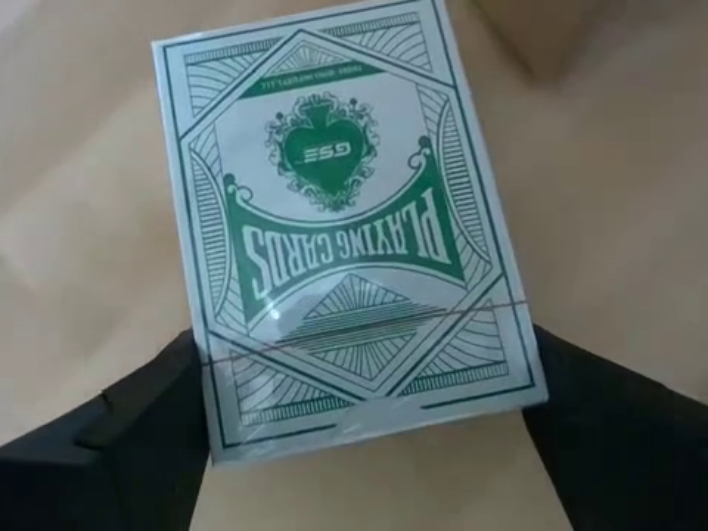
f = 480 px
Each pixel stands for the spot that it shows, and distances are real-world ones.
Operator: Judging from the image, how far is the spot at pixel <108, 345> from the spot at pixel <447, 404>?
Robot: 3.2 in
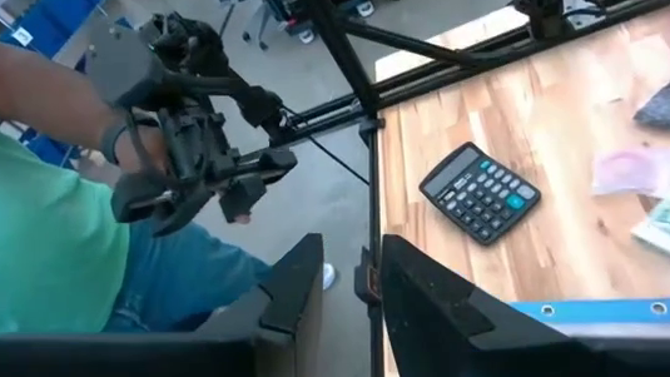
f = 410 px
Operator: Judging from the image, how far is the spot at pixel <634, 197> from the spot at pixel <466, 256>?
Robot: 9.0 in
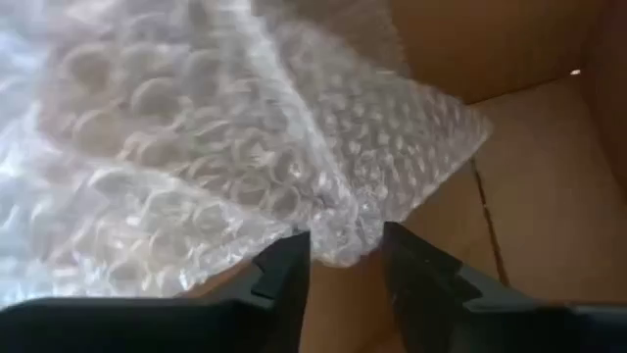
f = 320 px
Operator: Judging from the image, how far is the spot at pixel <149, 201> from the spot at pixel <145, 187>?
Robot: 0.3 in
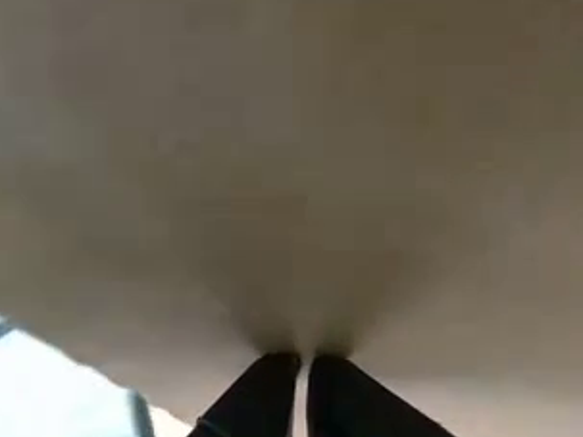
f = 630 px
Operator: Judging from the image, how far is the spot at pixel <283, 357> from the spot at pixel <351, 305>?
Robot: 0.5 in
